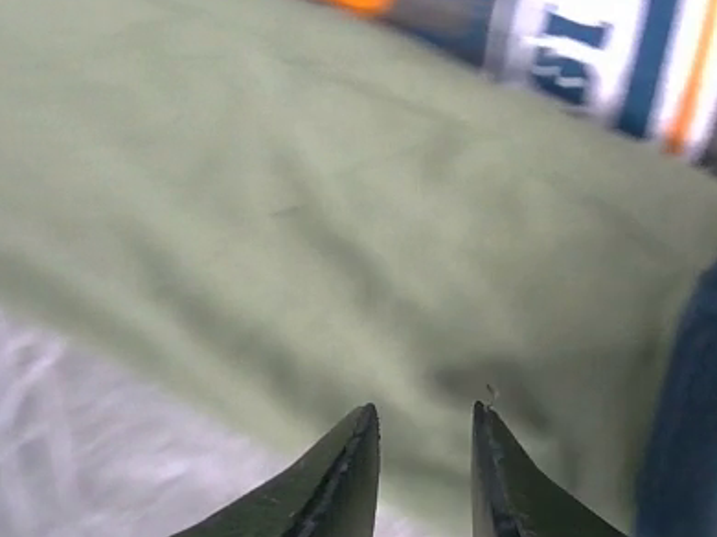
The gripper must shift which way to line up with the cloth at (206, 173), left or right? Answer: Left.
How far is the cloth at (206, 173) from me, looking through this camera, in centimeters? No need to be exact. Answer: 17 cm.
